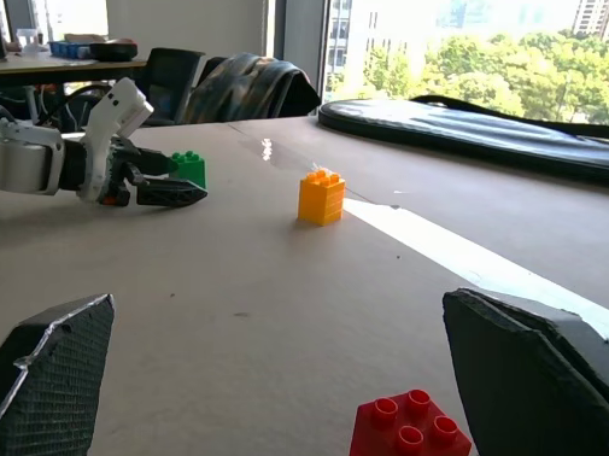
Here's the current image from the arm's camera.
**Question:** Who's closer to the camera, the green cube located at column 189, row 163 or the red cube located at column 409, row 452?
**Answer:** the red cube

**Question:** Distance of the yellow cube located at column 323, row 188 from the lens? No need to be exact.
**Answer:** About 0.43 metres.

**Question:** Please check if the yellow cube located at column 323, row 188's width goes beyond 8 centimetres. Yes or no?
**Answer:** no

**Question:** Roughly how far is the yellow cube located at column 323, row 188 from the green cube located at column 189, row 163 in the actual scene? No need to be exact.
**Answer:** Estimated: 0.14 metres.

